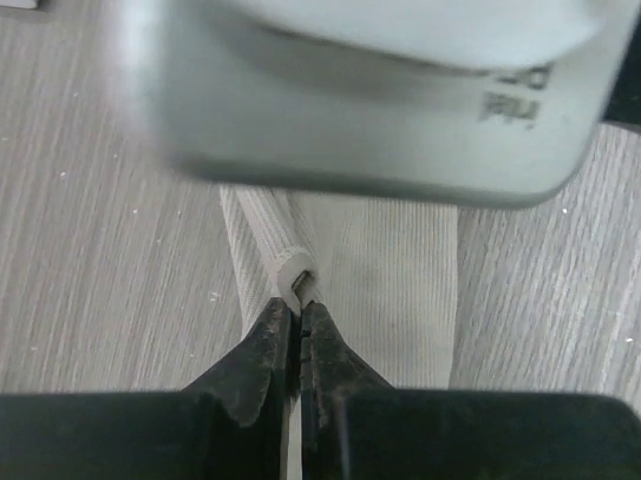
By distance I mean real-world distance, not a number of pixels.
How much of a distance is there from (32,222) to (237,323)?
0.14m

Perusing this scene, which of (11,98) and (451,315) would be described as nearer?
(451,315)

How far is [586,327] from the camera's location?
0.644 feet

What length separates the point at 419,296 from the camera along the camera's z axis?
21.1 cm

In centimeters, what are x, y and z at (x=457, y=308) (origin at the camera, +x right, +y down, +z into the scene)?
(5.6, 2.8, 21.0)

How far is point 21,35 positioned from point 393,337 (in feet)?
0.89

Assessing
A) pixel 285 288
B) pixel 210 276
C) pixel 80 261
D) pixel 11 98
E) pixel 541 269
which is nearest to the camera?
pixel 285 288

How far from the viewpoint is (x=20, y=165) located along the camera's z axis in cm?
28.3

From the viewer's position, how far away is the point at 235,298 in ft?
0.78

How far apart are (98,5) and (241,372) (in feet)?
0.87

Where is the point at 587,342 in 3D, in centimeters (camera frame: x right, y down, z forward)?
(10.1, 3.9, 19.6)

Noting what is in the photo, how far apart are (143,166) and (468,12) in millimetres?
250

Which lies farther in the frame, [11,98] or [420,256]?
[11,98]

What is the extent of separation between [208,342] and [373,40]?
8.87 inches

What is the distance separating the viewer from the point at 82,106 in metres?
0.27

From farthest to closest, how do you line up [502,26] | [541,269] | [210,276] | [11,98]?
[11,98] > [210,276] > [541,269] > [502,26]

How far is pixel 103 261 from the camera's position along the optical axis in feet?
0.86

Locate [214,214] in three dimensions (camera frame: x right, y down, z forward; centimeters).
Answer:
(-5.1, -1.2, 24.5)

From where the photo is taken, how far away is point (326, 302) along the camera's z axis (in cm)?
21.5

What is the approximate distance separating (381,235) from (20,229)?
0.672 feet

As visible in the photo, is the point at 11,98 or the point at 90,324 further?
the point at 11,98

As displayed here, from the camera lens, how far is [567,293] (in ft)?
0.65

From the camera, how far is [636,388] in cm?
19.0
